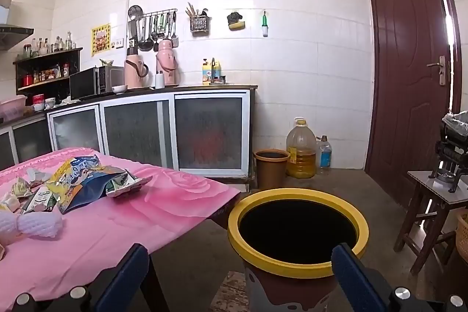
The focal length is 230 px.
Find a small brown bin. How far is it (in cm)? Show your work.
Position in the image: (270, 166)
Edge pixels: (256, 170), (286, 167)
Size in the image = √((286 − 256)² + (170 − 167)²) = 30 px
True size ≈ 21.6 cm
Distance = focal length × true size / size in the image = 230 × 21.6 / 30 = 165.6 cm
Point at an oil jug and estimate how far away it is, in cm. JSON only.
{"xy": [301, 151], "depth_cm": 181.9}
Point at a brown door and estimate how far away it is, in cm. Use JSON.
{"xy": [410, 70], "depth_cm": 113.9}
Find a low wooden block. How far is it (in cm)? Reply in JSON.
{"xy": [230, 302], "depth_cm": 53.0}
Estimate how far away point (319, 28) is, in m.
1.605
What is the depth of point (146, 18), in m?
1.573
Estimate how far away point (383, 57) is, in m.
1.477
